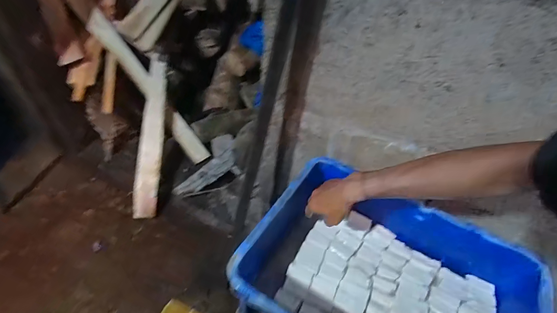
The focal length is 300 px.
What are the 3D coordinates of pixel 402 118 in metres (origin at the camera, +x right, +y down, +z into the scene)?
(0.261, -0.080, 0.629)

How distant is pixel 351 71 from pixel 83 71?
1.34m

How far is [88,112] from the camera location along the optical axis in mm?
1475

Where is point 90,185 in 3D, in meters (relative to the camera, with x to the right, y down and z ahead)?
(-0.965, 0.147, 1.527)

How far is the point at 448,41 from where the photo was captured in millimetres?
509

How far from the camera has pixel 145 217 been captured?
1353 mm

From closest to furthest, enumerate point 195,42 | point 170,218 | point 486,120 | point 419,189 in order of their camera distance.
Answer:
1. point 419,189
2. point 486,120
3. point 170,218
4. point 195,42

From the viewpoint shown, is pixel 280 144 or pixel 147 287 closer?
pixel 280 144

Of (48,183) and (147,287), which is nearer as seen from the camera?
(147,287)

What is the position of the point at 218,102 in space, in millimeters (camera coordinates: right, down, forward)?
(-362, -330, 1809)

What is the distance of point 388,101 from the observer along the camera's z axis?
61.8 cm

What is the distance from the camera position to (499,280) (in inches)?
24.28

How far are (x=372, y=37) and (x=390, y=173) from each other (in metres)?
0.26

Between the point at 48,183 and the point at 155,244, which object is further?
the point at 48,183

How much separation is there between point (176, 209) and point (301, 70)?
1.05 m

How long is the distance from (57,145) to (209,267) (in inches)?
38.91

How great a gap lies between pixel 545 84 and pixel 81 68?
1.66 meters

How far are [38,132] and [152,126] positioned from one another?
0.54m

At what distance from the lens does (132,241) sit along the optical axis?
1.35 m

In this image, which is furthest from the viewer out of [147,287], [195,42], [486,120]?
[195,42]

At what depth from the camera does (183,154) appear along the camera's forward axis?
155.2cm

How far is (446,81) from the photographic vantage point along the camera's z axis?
552 millimetres

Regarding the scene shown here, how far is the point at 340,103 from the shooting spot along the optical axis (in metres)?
0.68
